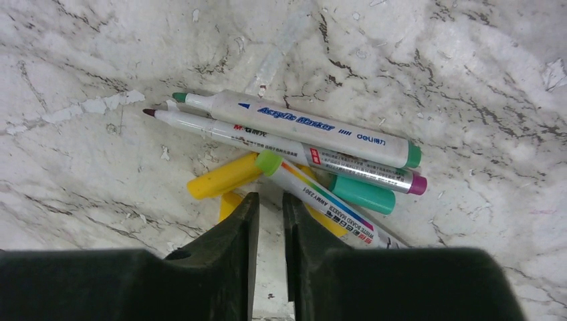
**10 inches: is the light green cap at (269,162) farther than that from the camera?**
no

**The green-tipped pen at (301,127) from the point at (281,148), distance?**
Estimated: 0.5 inches.

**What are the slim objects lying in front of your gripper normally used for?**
Writing or drawing

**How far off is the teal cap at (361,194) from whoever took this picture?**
Looks like 5.2 inches.

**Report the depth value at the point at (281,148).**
5.1 inches.

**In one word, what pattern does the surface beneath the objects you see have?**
Marbled

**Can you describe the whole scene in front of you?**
Several markers lie in a loose pile on a white surface with dark grey veins. Most have white barrels with green or purple ends, and there are yellow and teal pieces among them. The two dark fingers of my gripper reach in from the bottom of the view, close to the pile.

